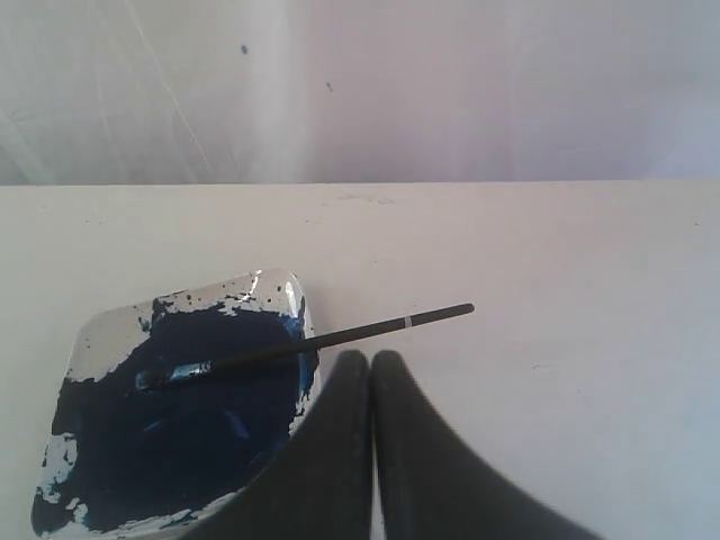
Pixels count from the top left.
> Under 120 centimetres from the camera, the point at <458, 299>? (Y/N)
Y.
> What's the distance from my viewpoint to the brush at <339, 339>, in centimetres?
49.3
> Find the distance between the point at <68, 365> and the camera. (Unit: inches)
22.6
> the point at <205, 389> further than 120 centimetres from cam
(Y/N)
N.
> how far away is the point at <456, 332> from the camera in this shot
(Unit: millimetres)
509
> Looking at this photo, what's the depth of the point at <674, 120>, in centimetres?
62.7
